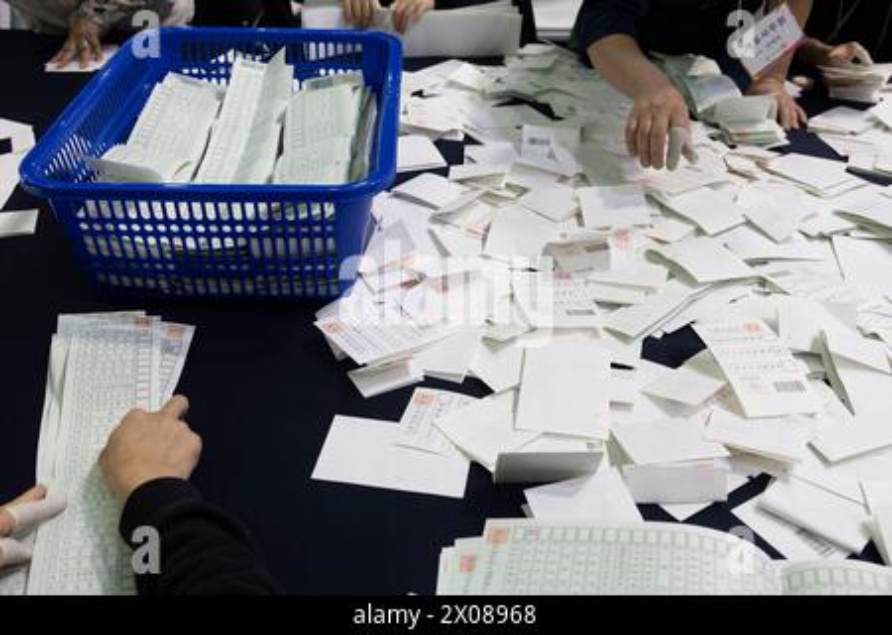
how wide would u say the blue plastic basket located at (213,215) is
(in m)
Probably around 0.364 m.
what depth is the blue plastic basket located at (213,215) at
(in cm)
Around 107.7 cm.
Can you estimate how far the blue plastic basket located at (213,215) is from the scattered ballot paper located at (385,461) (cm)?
Around 31.4 cm, point to point.
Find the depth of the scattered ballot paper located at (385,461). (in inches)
About 37.5 in.
